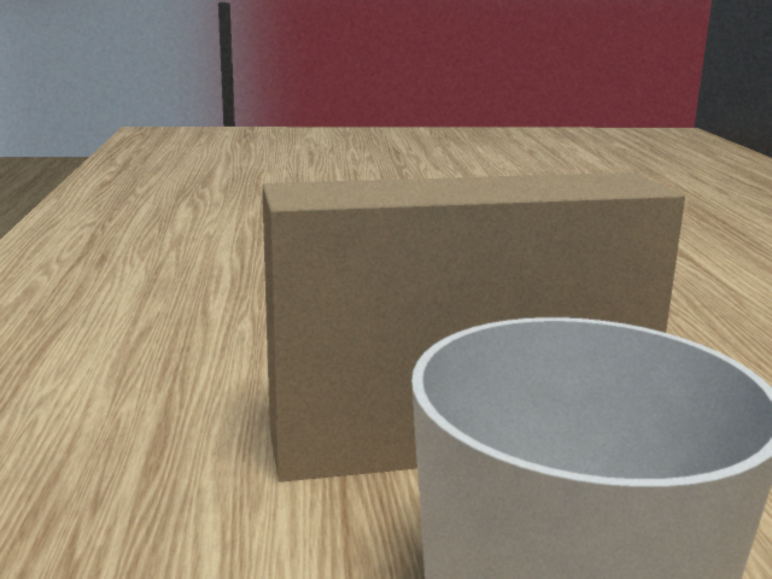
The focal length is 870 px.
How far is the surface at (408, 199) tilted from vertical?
approximately 89 deg
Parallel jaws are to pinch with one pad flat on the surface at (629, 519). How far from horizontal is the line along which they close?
approximately 5 deg
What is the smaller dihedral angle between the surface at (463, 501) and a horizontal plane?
approximately 85 deg
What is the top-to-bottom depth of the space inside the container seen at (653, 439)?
approximately 4.0 in
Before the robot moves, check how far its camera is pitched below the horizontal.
approximately 20 deg
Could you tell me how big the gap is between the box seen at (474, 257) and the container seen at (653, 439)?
approximately 2.0 in
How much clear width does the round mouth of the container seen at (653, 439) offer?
approximately 5.1 in
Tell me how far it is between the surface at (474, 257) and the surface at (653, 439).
approximately 4.8 in
